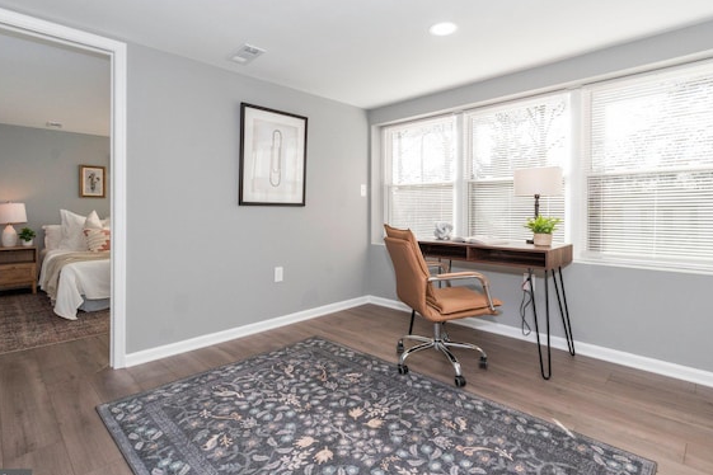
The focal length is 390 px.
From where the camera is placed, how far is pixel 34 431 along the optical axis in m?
1.91

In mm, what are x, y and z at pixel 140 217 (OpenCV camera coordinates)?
(-1553, -144, 2736)

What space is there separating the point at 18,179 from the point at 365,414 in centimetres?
592

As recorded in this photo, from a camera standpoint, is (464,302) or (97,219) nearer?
(464,302)

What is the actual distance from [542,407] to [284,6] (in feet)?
8.89

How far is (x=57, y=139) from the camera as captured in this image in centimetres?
550

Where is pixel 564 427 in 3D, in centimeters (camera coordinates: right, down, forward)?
(106, 96, 200)

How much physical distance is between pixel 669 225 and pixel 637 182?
36 cm

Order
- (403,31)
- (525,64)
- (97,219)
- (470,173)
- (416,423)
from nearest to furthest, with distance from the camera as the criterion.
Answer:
(416,423) → (403,31) → (525,64) → (470,173) → (97,219)

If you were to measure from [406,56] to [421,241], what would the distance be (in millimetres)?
1465

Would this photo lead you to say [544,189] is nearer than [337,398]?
No

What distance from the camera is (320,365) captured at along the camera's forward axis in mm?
2750

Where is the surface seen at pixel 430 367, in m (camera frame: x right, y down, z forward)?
(0.51, 0.91, 2.73)

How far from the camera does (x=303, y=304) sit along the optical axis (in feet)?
12.7

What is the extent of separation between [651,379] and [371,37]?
2.92 metres

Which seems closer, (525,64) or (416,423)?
(416,423)

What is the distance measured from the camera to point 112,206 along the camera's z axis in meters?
2.62

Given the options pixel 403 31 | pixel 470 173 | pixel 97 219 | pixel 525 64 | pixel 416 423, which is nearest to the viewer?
pixel 416 423

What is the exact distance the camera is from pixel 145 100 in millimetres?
2705

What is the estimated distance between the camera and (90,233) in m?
4.97

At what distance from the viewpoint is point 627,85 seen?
2770 millimetres

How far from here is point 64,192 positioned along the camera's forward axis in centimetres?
561

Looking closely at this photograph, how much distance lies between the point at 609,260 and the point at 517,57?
1678 mm
